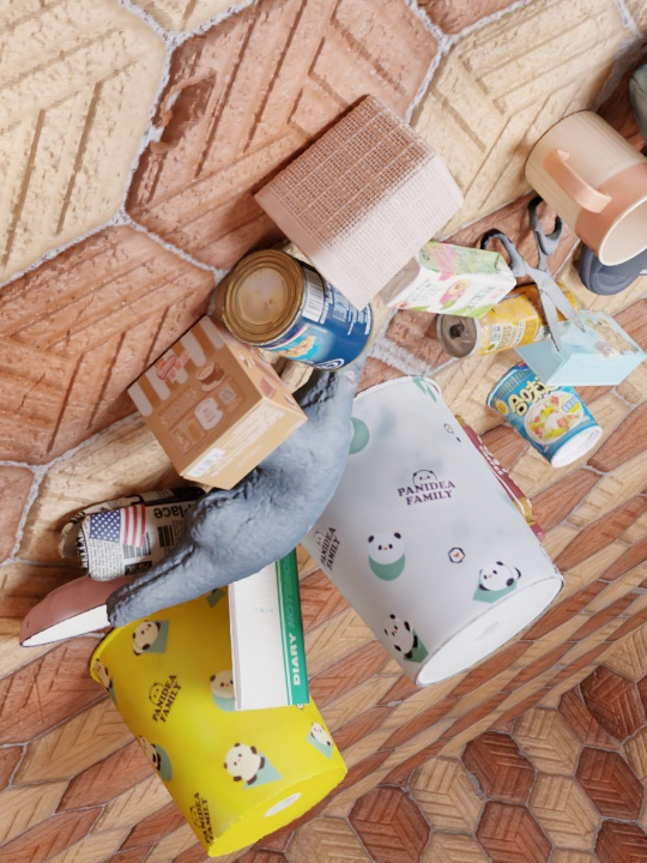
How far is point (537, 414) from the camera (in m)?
1.23
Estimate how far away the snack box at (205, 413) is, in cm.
88.4
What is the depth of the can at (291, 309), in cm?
85.8
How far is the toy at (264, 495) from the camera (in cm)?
97.6
